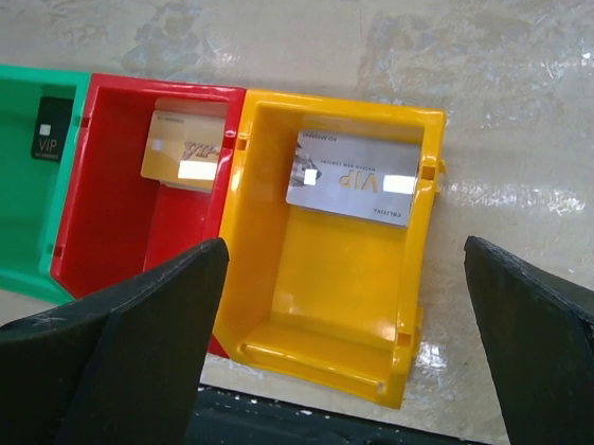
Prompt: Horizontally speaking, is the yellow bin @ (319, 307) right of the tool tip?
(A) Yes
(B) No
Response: (B)

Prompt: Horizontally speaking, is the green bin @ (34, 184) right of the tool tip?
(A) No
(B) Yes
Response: (A)

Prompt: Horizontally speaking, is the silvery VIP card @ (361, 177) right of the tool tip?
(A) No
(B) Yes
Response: (B)

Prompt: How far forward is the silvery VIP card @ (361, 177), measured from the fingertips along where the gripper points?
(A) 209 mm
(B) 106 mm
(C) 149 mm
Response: (B)

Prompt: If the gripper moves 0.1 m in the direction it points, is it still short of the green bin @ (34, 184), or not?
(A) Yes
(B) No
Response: (A)

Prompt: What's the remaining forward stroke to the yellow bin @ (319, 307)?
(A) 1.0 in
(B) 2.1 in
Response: (B)

